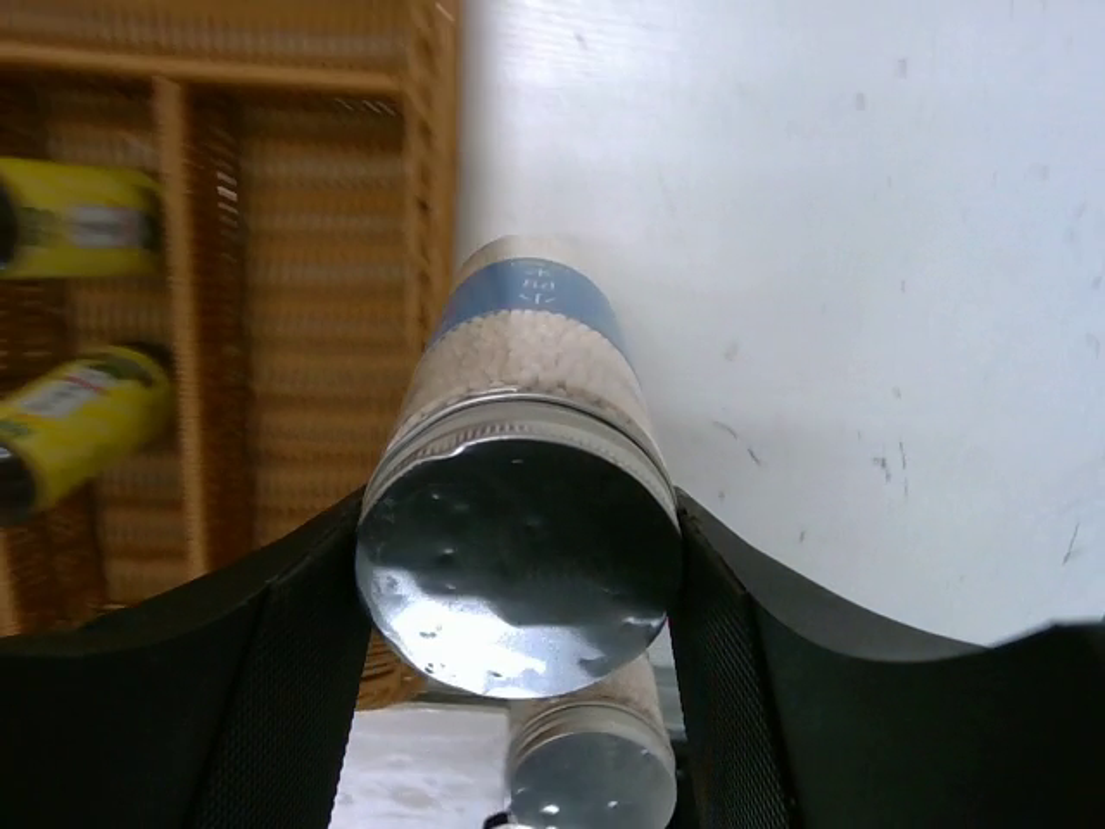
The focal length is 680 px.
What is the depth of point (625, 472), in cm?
10.6
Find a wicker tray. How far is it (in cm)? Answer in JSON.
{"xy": [294, 121], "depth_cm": 29.2}
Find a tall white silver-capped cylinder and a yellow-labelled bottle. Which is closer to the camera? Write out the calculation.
Tall white silver-capped cylinder: pixel (520, 565), depth ≈ 11.1 cm
Yellow-labelled bottle: pixel (101, 405), depth ≈ 26.4 cm
Comparison: 11.1 < 26.4
Closer to the camera: tall white silver-capped cylinder
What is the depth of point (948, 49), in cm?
29.1
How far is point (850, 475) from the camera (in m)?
0.347
